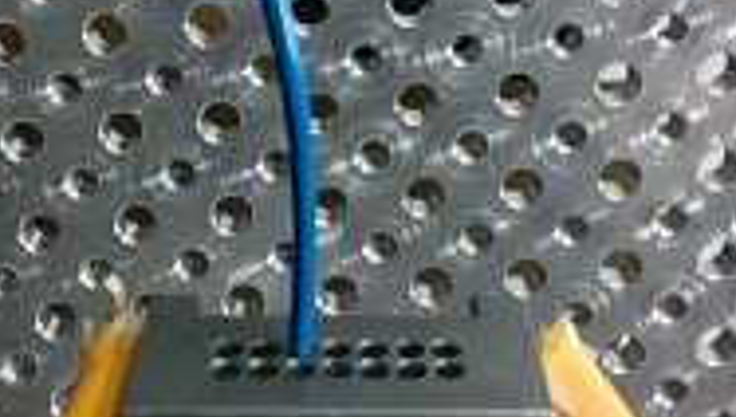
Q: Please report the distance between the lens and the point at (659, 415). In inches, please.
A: The camera is 10.4 in from the point at (659, 415).
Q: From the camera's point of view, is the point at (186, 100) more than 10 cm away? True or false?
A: true
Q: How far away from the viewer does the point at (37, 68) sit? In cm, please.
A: The camera is 23.1 cm from the point at (37, 68).
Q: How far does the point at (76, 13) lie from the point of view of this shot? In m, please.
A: I'd estimate 0.228 m.
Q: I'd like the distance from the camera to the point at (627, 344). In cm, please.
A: Roughly 26.2 cm from the viewpoint.
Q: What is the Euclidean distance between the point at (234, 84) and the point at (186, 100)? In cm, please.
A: roughly 1.0 cm
